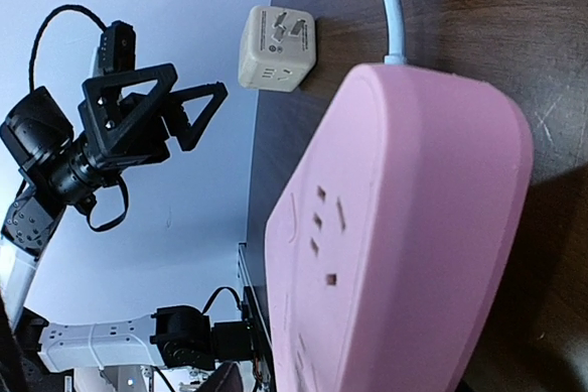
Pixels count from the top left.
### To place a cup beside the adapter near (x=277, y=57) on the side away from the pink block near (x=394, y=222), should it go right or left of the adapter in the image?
Left.

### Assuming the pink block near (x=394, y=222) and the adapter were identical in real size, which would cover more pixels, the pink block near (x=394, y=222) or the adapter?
The pink block.

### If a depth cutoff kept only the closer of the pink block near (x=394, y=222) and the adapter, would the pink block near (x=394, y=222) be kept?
Yes.

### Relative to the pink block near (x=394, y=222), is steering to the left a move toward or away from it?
Away from.

